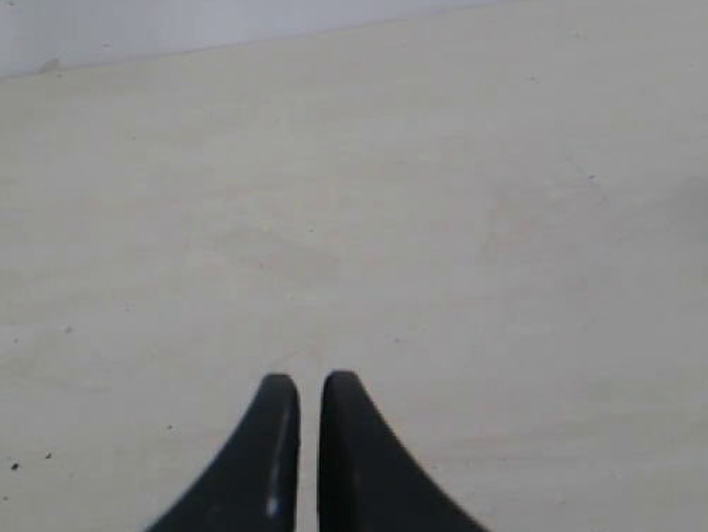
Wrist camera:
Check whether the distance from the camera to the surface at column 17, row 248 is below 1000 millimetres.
Yes.
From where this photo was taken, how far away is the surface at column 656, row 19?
Roughly 607 millimetres.
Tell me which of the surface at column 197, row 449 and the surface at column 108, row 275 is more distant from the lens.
The surface at column 108, row 275.
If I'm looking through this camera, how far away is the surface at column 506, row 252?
Roughly 396 millimetres.
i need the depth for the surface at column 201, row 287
Roughly 397 millimetres.
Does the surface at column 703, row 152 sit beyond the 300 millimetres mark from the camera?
Yes.
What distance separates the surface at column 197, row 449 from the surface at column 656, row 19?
Roughly 529 millimetres.
